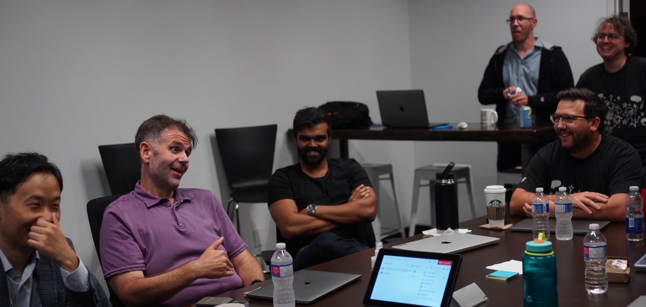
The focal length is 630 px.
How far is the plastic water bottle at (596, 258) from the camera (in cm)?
174.4
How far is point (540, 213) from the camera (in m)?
2.47
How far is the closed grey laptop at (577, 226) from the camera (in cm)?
251.0
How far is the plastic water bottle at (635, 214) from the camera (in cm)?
224.8
